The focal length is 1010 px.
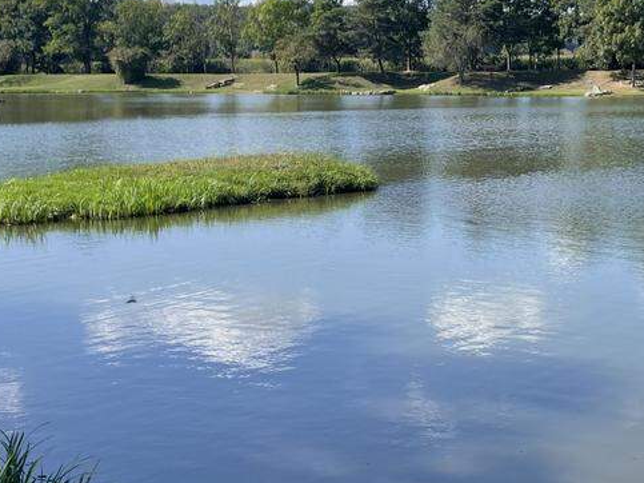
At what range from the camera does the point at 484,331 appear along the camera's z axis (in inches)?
506

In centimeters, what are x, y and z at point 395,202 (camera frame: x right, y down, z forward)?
(184, -99, 2505)

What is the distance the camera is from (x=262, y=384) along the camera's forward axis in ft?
36.3

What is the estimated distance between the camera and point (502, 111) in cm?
6491

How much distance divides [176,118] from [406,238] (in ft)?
139

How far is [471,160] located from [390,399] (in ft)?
81.5

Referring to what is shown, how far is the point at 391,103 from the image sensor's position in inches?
3093

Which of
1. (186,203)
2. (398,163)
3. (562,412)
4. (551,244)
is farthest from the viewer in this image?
(398,163)

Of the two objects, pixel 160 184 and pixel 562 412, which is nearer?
pixel 562 412

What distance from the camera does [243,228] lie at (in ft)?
71.3

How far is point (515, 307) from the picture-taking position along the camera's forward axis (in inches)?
553

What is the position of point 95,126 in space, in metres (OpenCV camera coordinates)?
(-11.66, -6.02, 53.37)

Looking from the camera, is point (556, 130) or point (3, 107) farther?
point (3, 107)

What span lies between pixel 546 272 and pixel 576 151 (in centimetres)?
2163

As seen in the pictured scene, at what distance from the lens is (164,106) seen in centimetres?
7734

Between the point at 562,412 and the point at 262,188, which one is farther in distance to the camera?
the point at 262,188

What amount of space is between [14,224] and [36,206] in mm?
748

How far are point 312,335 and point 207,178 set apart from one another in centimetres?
1361

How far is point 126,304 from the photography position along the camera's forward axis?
1506 centimetres

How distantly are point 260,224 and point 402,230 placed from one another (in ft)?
10.6

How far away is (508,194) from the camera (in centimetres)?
2585

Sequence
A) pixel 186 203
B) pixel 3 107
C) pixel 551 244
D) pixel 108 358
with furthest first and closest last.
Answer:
1. pixel 3 107
2. pixel 186 203
3. pixel 551 244
4. pixel 108 358

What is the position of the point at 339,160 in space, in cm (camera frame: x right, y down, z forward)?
(54, -242, 3008)
